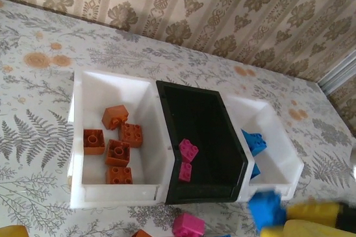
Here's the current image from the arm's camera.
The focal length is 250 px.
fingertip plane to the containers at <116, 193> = 7.0 in
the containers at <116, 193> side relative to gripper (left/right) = left
